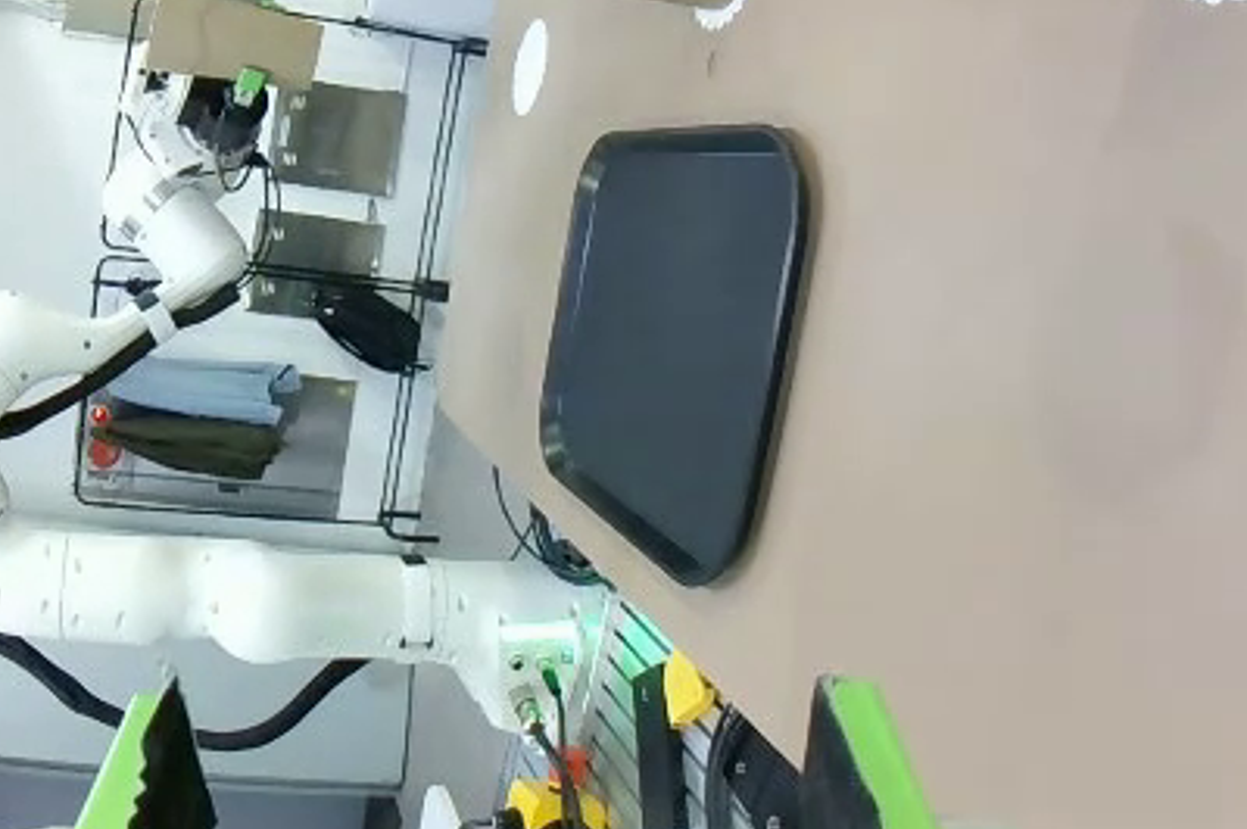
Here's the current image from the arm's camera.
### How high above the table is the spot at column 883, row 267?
~0.0 cm

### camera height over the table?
~31.1 cm

